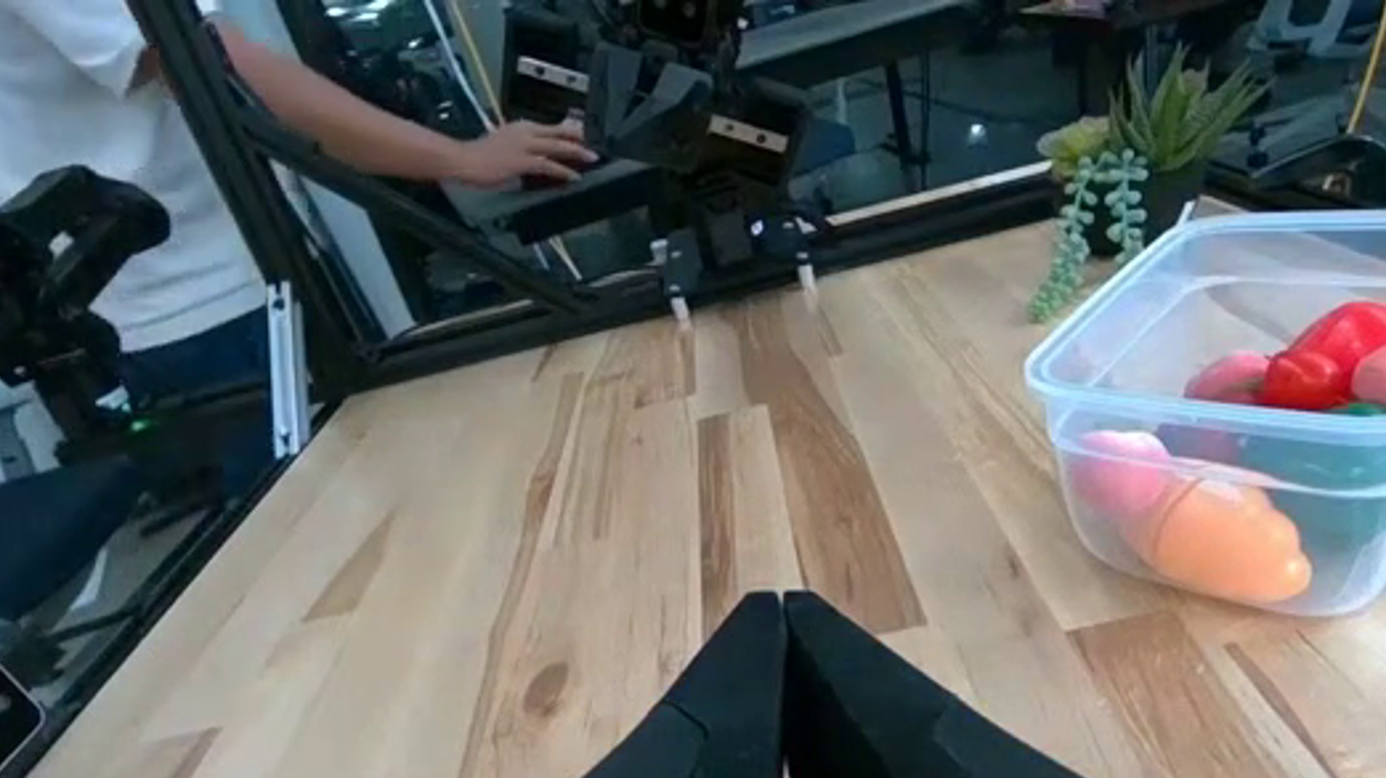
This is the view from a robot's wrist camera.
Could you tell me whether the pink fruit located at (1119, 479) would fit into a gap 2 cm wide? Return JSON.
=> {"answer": false}
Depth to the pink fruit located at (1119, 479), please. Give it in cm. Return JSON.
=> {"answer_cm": 29}
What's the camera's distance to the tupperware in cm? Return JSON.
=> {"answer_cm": 25}
